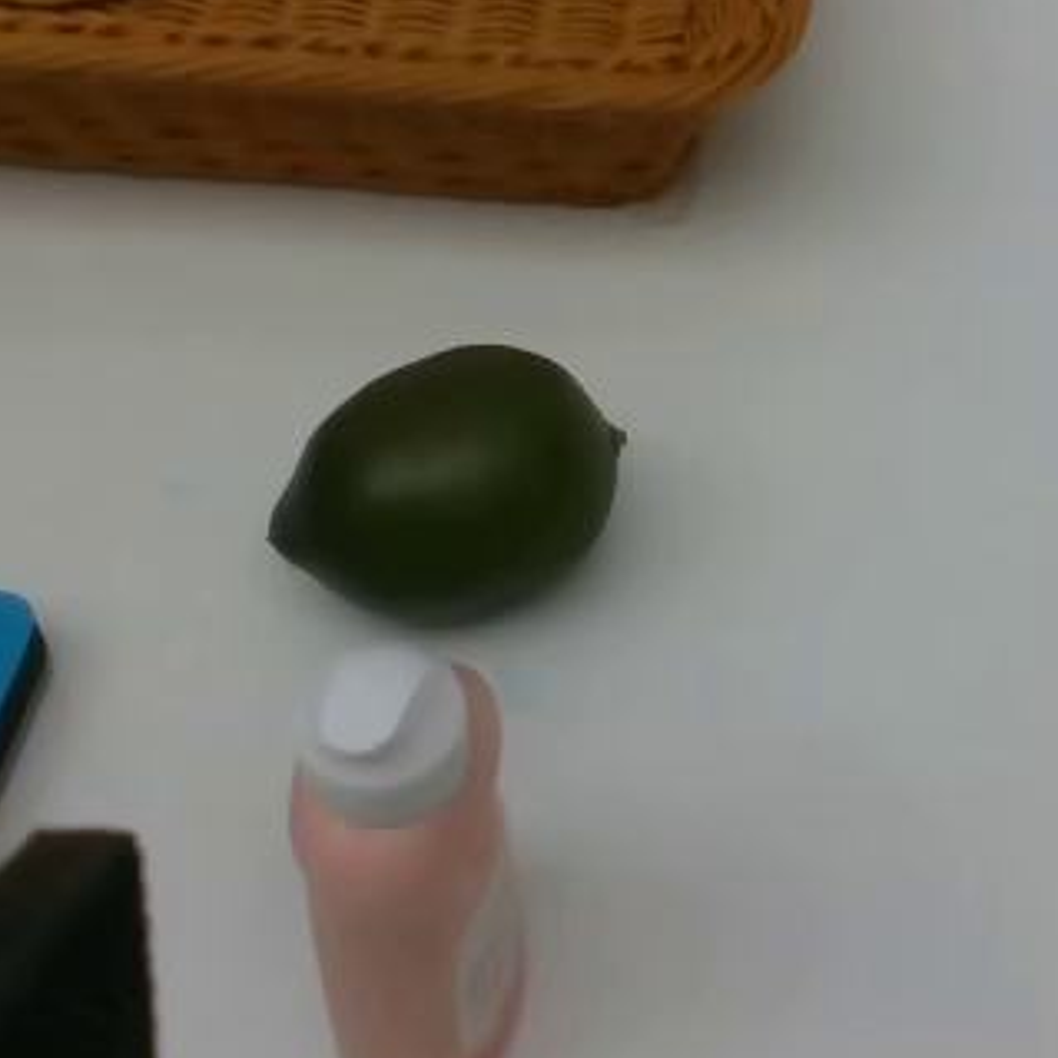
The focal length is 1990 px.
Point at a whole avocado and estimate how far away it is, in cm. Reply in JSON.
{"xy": [452, 489], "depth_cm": 42.0}
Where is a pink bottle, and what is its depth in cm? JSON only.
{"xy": [399, 827], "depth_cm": 30.8}
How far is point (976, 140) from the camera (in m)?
0.551
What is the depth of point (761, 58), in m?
0.475
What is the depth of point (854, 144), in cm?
55.0
